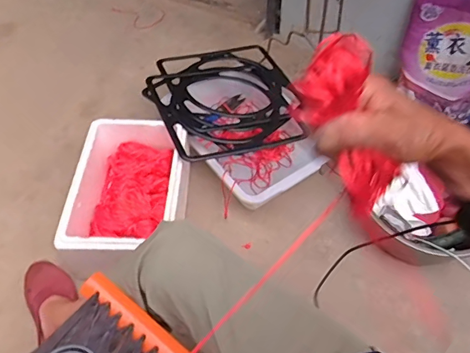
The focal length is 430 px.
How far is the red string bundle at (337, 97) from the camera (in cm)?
32.2
